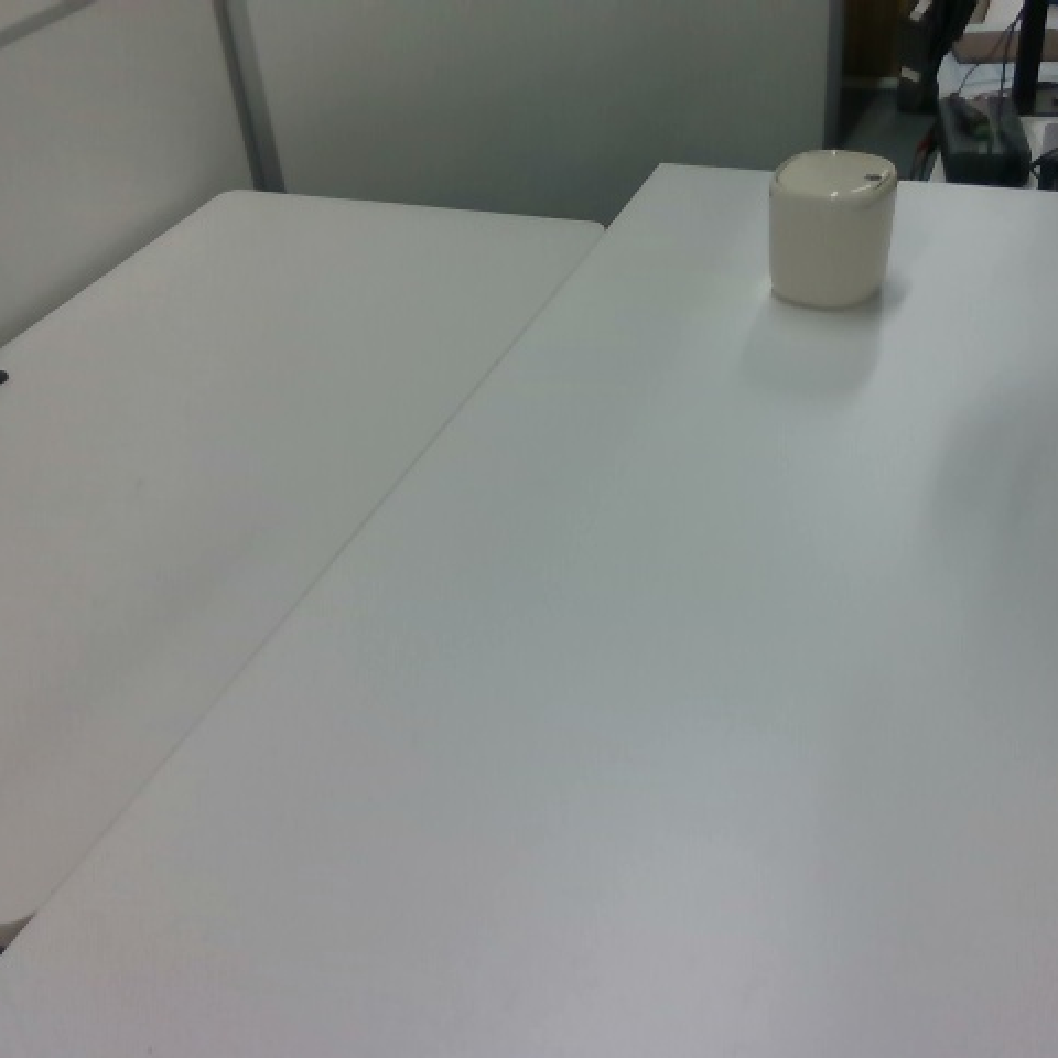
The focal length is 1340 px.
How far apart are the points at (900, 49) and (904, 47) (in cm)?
0.6
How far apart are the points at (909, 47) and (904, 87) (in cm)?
5.9
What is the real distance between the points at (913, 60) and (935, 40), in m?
0.024
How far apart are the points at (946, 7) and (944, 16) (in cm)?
0.9
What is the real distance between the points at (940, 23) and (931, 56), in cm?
3.0
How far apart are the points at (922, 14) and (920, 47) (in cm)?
2.6
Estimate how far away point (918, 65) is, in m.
1.137
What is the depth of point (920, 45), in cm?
111.5
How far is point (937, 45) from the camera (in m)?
1.145
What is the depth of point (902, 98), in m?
1.191
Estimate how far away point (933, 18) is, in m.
1.121
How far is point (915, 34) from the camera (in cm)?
110.7
